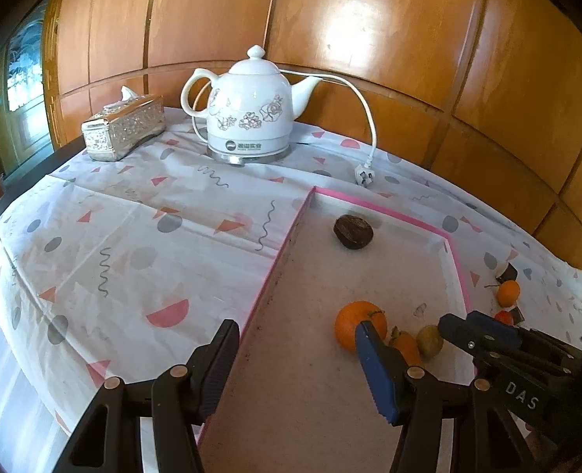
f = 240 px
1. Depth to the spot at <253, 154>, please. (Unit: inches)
14.4
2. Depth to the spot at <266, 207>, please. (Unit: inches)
11.2
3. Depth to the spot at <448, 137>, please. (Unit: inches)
15.1
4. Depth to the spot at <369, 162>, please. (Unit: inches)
14.0
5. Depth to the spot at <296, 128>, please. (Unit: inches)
18.0
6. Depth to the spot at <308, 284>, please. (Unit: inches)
8.2
